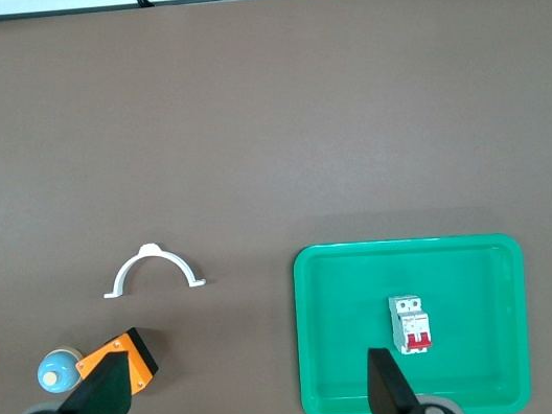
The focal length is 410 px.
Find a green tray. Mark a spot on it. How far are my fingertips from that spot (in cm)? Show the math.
Where the fingertips would meet: pixel (248, 357), depth ~ 16.4 cm
Green tray: pixel (336, 375), depth ~ 61.4 cm
Forward = object depth - fingertip depth = 61.4 - 16.4 = 45.0 cm
Right of the fingertips ~ 10.3 cm
Down from the fingertips ~ 19.3 cm
Total distance = sqrt(forward**2 + right**2 + down**2) = sqrt(45.0**2 + 10.3**2 + 19.3**2) = 50.0 cm
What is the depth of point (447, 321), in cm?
60.9
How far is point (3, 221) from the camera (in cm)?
62.7
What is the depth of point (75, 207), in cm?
62.4
